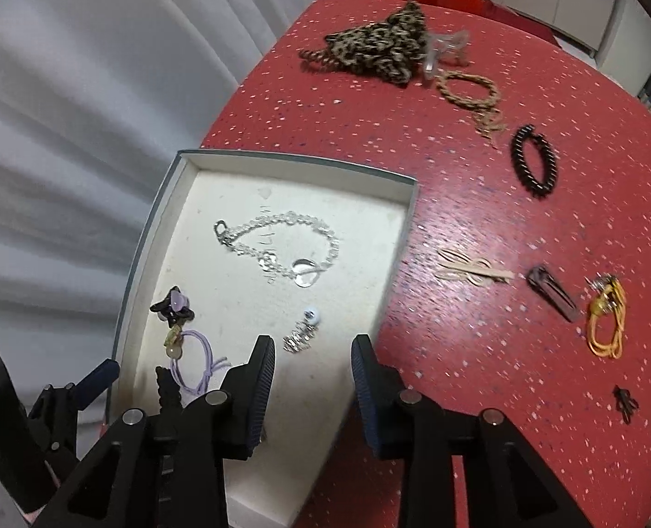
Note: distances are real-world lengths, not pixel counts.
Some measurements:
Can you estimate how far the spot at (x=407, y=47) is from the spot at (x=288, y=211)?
approx. 185 millimeters
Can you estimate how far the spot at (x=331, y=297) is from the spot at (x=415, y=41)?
approx. 239 millimeters
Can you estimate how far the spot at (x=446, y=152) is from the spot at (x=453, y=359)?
approx. 151 millimeters
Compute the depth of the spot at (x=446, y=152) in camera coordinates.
approx. 195 millimeters
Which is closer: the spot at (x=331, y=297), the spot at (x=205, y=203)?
the spot at (x=331, y=297)
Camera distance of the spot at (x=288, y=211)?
approx. 212 millimeters
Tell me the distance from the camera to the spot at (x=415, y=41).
approx. 190 millimeters
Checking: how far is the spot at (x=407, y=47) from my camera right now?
approx. 191 millimeters
